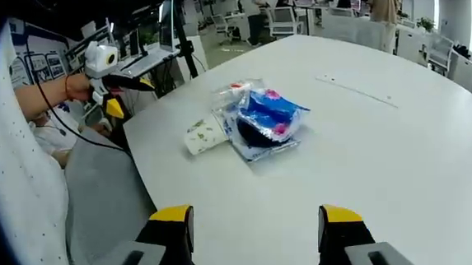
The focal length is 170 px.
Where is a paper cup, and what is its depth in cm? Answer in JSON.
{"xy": [205, 134], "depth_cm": 33.3}
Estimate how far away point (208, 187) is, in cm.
29.6
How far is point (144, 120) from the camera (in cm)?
52.1
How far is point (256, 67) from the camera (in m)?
0.669
